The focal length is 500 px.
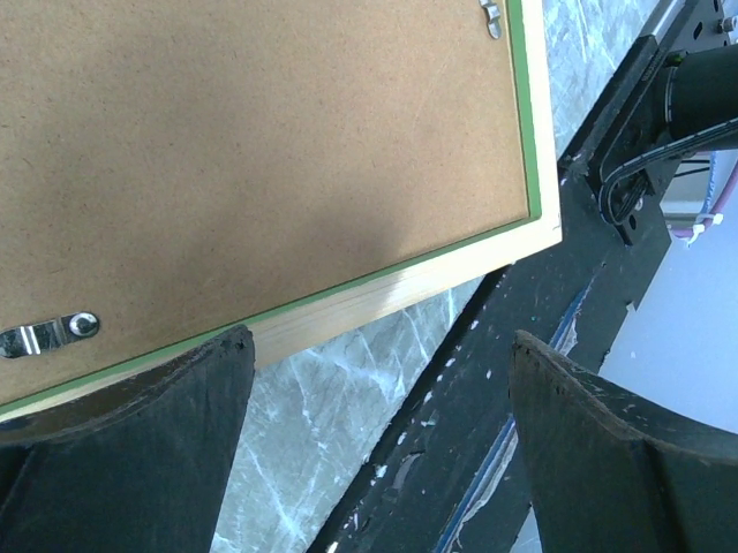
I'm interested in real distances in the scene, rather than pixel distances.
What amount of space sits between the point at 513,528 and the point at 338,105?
0.24m

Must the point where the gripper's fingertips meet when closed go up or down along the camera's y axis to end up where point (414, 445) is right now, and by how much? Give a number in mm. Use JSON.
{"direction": "down", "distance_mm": 59}

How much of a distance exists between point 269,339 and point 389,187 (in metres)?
0.07

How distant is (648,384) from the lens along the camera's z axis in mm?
351

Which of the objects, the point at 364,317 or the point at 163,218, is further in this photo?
the point at 364,317

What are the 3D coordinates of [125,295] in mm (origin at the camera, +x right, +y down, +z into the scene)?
(-68, 5, 144)

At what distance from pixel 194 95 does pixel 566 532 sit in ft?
0.49

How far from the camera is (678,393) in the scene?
15.17 inches

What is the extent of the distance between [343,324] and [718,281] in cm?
39.0

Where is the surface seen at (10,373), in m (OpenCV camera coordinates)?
(-0.091, 0.025, 0.131)

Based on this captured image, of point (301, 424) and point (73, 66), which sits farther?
point (301, 424)

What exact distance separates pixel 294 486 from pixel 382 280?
8.7 centimetres

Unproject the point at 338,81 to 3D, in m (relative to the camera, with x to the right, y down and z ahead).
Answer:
(-0.010, -0.069, 0.176)

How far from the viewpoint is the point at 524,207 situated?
23.3cm

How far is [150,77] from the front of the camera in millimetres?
143

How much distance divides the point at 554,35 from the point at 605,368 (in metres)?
0.20

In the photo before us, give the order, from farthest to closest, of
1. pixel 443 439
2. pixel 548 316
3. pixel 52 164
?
pixel 548 316, pixel 443 439, pixel 52 164

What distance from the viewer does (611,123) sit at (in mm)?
291

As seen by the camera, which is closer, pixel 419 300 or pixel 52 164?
pixel 52 164

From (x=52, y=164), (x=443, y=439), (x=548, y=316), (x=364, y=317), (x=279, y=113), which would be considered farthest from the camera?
(x=548, y=316)

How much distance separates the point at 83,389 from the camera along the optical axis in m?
0.14

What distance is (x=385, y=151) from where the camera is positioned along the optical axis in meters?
0.19

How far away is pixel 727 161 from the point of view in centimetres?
39.0

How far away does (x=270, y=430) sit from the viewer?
0.610 ft

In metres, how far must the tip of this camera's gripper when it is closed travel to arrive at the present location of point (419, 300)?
0.06

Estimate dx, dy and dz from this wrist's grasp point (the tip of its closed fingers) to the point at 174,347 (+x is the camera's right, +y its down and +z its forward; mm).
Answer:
(-62, 3, 4)

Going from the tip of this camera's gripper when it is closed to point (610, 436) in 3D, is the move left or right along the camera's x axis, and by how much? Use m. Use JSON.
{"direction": "right", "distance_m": 0.034}
